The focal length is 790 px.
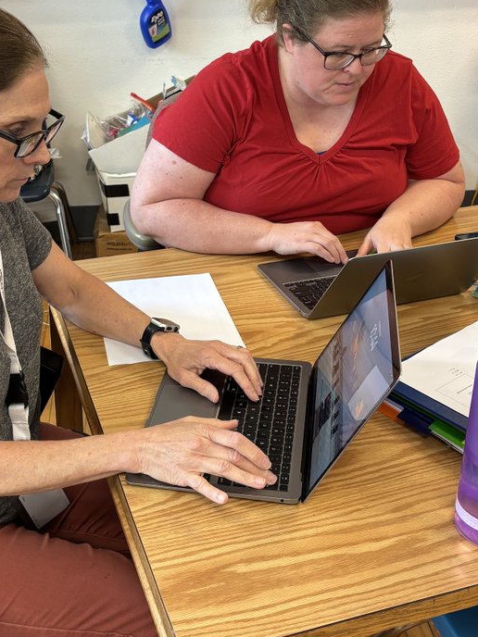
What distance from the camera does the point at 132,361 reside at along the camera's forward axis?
124 centimetres

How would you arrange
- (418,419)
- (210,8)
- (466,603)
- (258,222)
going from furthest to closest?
(210,8), (258,222), (418,419), (466,603)

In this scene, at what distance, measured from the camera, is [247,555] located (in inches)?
34.9

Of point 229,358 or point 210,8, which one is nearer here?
point 229,358

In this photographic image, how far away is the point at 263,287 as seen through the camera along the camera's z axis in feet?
4.75

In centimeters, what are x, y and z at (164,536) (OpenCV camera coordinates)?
(-9, 24, 91)

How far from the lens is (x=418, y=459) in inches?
41.2

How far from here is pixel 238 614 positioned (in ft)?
2.69

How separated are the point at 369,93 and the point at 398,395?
824mm

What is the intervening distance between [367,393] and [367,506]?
0.59 feet

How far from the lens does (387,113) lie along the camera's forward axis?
67.0 inches

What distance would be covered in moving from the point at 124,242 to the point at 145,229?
1327mm

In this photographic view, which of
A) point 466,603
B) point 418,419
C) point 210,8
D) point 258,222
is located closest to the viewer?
point 466,603

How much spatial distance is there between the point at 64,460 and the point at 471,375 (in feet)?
1.88

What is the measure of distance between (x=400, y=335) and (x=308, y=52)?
605 millimetres

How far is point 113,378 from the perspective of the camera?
1.20 meters

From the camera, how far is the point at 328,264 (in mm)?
1526

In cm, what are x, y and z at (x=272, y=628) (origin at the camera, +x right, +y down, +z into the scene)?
(3, 30, 81)

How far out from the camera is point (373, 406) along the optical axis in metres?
0.83

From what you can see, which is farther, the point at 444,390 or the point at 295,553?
the point at 444,390

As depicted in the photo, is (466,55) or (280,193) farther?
(466,55)

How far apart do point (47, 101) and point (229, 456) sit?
526mm

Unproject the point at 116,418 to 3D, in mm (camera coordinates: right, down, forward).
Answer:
(-172, 139, 1106)
